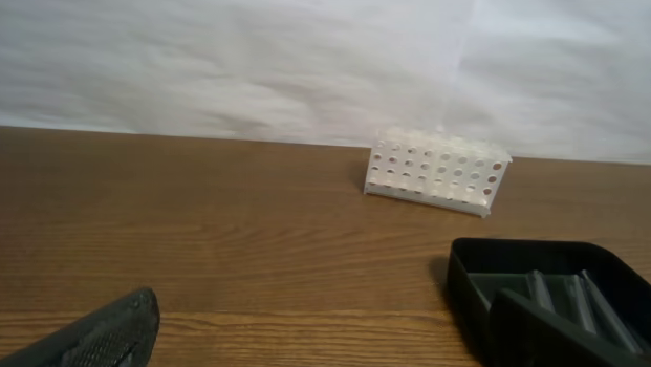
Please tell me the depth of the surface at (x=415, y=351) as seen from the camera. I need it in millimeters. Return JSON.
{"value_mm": 287}
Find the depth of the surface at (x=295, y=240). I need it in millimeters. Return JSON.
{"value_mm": 397}
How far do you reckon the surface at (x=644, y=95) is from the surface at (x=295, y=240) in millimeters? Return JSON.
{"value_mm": 733}
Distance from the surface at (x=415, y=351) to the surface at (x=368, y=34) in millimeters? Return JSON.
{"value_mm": 467}
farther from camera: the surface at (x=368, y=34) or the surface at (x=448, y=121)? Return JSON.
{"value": "surface at (x=448, y=121)"}
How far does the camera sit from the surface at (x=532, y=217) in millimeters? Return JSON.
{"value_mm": 491}
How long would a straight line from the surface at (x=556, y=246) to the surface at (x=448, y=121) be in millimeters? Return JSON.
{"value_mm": 327}
